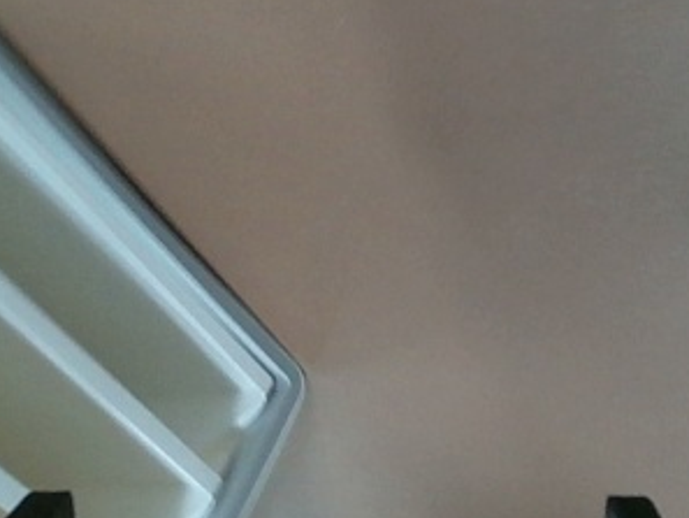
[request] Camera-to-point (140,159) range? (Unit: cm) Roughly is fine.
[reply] 46
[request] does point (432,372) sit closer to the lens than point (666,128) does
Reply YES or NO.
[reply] NO
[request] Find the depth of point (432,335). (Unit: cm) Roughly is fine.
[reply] 46
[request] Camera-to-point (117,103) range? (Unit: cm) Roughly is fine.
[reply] 43
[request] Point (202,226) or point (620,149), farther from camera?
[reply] point (202,226)
